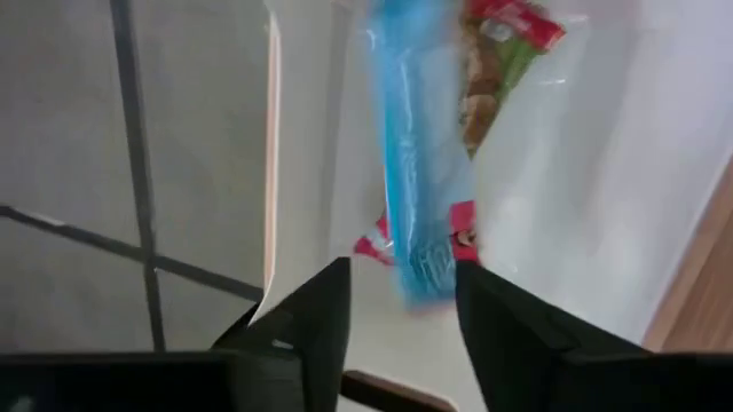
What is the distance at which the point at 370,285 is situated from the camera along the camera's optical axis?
18.9 centimetres

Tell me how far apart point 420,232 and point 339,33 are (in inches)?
3.47

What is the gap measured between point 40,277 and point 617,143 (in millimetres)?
2459

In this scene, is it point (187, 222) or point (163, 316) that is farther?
point (163, 316)

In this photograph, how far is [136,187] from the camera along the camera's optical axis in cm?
142.6

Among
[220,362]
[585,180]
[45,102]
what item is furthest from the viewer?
[45,102]

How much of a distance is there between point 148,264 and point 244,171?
696 mm

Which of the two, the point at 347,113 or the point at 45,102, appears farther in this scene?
the point at 45,102

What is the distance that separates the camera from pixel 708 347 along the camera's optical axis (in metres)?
0.175

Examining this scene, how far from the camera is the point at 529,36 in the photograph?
139 mm

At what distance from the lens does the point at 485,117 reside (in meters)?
0.147

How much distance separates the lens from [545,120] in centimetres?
16.4

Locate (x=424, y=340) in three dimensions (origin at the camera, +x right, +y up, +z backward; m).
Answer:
(0.026, -0.063, -0.178)

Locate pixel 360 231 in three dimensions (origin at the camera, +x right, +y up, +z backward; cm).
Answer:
(-0.5, -1.1, -18.7)

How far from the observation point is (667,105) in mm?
152

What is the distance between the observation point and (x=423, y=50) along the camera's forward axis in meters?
0.130

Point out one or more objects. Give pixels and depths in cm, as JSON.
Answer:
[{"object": "blue bar", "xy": [410, 172], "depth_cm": 13.9}]

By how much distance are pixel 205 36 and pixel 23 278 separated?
173.6 centimetres
